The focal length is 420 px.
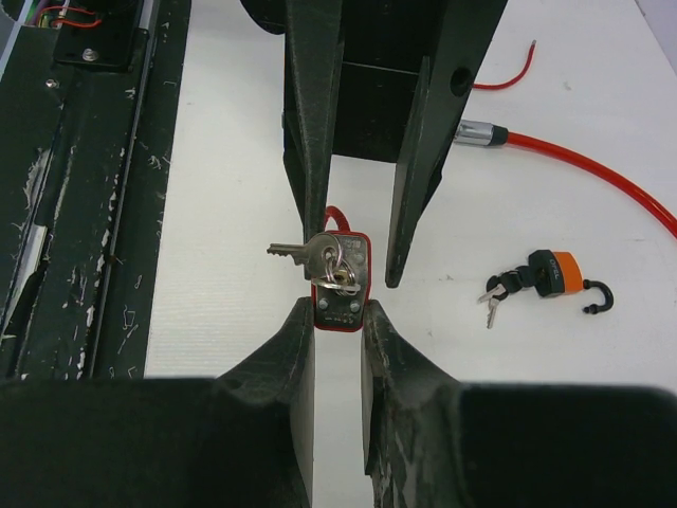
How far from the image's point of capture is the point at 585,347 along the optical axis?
0.392 meters

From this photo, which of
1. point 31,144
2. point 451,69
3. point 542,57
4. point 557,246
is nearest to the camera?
point 451,69

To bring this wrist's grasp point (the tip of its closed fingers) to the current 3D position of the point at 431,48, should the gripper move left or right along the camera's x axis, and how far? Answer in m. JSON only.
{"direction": "right", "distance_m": 0.034}

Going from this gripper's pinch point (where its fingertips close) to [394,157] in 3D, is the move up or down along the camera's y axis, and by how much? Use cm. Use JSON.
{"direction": "up", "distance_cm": 7.0}

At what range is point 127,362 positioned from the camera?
331 mm

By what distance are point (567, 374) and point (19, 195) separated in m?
0.512

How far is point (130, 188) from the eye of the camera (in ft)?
1.285

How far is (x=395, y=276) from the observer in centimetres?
16.4

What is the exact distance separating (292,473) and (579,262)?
45.1cm

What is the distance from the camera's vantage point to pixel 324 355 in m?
0.346

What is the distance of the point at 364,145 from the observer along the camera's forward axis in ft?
0.681

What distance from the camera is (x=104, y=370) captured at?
1.073ft

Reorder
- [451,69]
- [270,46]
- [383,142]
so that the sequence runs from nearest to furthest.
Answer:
[451,69], [383,142], [270,46]

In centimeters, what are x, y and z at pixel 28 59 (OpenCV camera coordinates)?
(-31.7, -20.1, 41.4)

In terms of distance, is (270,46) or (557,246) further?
(270,46)

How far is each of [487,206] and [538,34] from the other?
338mm

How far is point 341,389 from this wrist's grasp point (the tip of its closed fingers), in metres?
0.206

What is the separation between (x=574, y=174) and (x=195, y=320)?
45.1 centimetres

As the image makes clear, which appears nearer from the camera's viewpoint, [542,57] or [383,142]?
[383,142]

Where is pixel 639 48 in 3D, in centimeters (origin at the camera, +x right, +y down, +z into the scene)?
(45.5, -32.3, 62.8)

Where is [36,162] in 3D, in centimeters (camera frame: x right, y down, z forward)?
(-27.5, -8.7, 36.9)

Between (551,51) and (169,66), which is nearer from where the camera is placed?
(169,66)

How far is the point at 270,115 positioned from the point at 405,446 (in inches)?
17.25

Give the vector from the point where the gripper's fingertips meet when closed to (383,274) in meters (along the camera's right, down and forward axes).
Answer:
(0.039, -0.004, 0.239)

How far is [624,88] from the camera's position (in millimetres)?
578

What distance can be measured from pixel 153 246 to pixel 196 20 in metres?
0.295

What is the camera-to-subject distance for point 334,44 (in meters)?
0.144
